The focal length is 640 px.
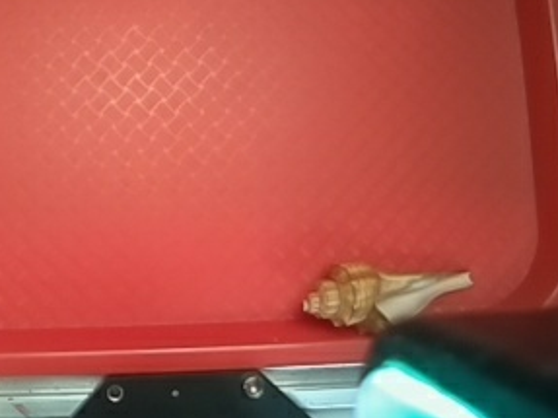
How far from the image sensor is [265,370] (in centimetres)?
28.1

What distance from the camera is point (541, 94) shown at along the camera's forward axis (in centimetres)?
32.6

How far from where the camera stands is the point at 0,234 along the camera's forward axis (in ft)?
0.875

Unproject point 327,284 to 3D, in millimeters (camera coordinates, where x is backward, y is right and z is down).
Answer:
(-285, 21, 32)

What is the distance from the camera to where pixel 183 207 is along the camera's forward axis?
28.8cm

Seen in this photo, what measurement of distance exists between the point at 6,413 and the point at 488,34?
0.289 meters

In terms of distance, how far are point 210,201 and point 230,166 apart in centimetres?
1.8

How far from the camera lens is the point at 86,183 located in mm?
277

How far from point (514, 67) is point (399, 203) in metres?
0.089

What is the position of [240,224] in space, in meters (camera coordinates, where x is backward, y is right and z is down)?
(-0.296, -0.017, 0.007)

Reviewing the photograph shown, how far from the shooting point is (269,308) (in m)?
0.297

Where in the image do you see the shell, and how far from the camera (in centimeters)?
(382, 294), 28.7 centimeters

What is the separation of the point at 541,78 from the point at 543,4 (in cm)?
3.5

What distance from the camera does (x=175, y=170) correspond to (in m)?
0.288

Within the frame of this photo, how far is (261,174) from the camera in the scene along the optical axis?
0.982 feet
